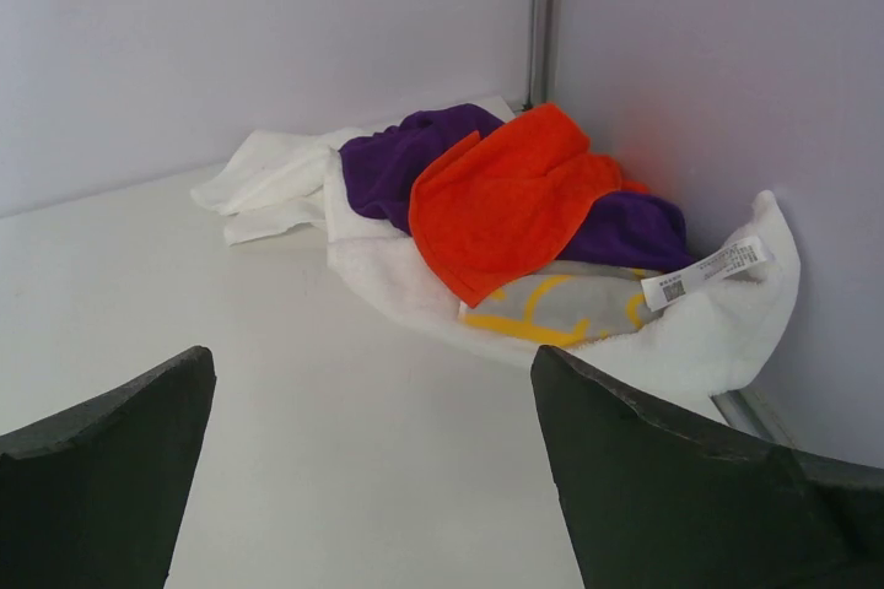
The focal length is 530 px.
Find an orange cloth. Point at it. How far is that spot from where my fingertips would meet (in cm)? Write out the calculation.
Where the fingertips would meet: pixel (373, 355), depth ≈ 14.9 cm
Orange cloth: pixel (506, 193), depth ≈ 49.4 cm
Ahead = object depth - fingertip depth = 49.4 - 14.9 = 34.5 cm
Right of the fingertips ≈ 12.0 cm
Down from the fingertips ≈ -11.2 cm
Straight-line distance = √(ahead² + right² + down²) = √(34.5² + 12.0² + (-11.2)²) = 38.2 cm
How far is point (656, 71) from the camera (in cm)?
47.6
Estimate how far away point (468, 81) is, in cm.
72.3
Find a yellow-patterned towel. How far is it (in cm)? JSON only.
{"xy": [575, 303], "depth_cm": 43.5}
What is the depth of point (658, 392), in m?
0.40
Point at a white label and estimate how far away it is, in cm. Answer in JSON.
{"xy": [744, 252], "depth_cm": 37.4}
